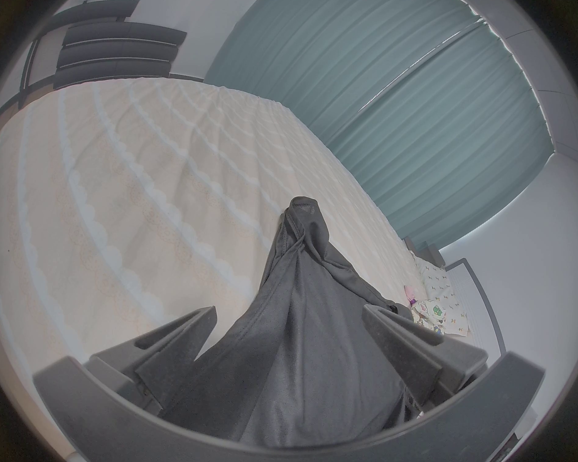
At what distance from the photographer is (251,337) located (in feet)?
0.45

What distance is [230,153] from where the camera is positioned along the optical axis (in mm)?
276

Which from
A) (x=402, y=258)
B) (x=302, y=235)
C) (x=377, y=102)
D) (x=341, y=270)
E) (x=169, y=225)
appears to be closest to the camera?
(x=169, y=225)

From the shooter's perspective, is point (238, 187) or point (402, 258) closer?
point (238, 187)

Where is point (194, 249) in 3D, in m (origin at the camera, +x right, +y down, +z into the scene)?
(-0.100, 0.020, 0.153)

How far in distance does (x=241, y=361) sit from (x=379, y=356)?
0.965 ft

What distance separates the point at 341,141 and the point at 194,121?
4.395 feet

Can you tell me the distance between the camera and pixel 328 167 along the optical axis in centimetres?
70.6

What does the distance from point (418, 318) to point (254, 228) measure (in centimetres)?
67.6

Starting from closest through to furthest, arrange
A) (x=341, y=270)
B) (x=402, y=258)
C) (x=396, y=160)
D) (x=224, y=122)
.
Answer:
(x=341, y=270)
(x=224, y=122)
(x=402, y=258)
(x=396, y=160)

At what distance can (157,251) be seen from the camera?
0.13 meters

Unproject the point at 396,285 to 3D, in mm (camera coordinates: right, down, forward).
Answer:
(419, 210, 528)

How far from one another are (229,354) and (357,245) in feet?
1.36

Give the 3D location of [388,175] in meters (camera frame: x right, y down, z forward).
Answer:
(0.913, -0.506, 1.266)

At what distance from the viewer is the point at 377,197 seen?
141.0 cm

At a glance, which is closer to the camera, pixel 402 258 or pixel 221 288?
pixel 221 288

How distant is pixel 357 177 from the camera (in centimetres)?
139.1

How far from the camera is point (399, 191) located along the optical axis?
129.4cm

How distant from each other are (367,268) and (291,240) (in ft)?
0.95

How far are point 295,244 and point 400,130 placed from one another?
150.2 centimetres

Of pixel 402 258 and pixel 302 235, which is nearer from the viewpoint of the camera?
pixel 302 235

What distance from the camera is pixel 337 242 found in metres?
0.36

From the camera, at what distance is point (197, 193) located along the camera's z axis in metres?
0.19
